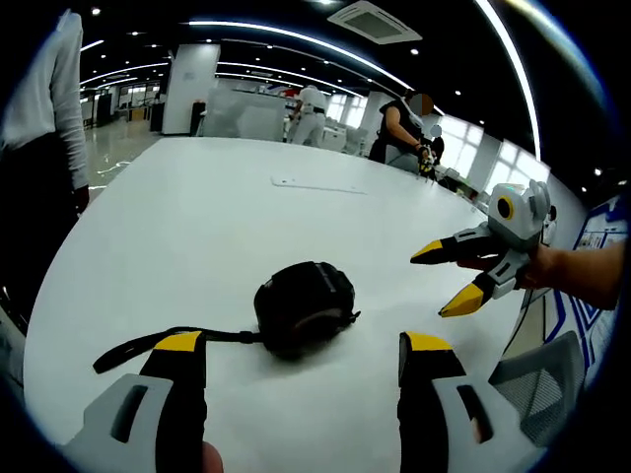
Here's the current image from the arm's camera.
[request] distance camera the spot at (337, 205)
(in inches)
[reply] The depth is 19.8 inches.
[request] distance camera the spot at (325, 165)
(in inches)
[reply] The depth is 32.4 inches.
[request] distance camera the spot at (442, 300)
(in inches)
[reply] The depth is 11.9 inches.
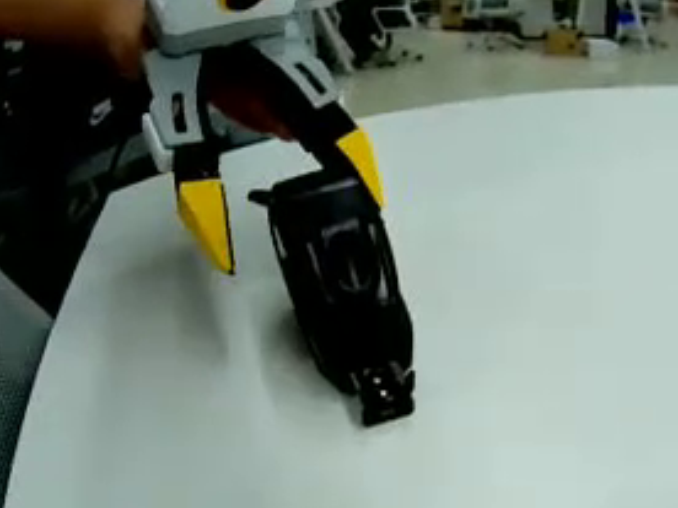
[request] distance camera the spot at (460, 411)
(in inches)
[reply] The depth is 8.6 inches.
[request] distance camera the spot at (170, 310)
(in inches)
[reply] The depth is 13.4 inches.
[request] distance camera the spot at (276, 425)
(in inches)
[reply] The depth is 9.1 inches.
